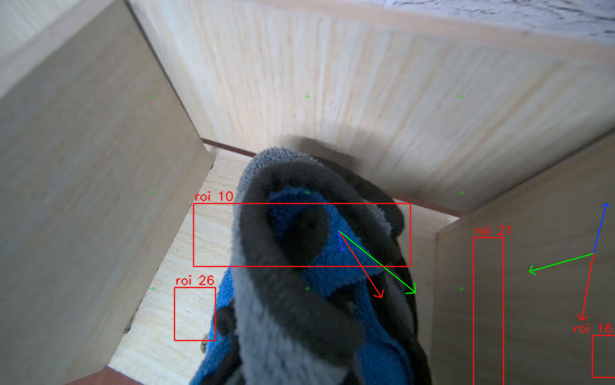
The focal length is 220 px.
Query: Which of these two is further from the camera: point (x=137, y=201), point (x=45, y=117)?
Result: Point (x=137, y=201)
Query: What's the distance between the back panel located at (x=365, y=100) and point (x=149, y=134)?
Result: 11.2 cm
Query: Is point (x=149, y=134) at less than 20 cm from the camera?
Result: Yes
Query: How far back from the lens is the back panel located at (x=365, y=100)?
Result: 8.9 cm
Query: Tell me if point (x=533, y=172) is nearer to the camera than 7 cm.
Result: No
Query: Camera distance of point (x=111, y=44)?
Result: 8.8 cm
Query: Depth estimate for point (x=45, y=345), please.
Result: 9.3 cm
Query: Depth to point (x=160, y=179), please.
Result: 13.1 cm
